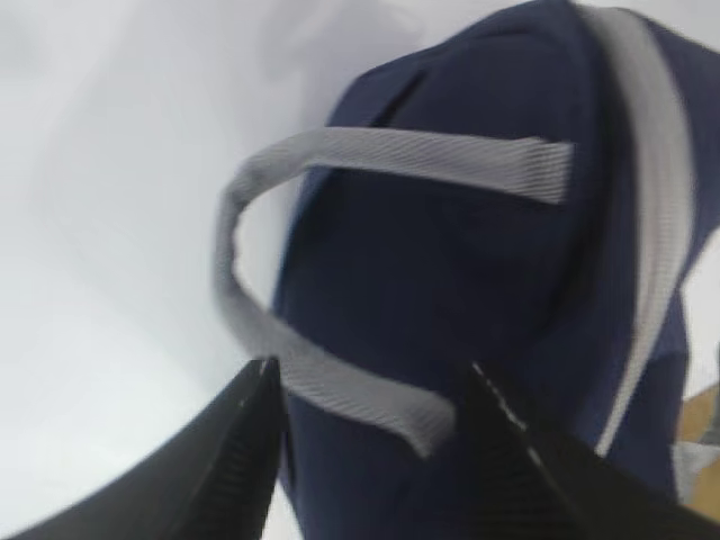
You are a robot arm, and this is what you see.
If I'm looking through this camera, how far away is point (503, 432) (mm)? It's about 89mm away.
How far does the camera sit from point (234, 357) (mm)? Depth: 353mm.
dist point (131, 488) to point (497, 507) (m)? Estimated: 0.06m.
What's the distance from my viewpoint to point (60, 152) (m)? Looks like 0.33m.
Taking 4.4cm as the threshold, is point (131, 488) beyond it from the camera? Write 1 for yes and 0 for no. 1
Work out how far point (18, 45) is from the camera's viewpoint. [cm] Roughly 33cm from the viewpoint.
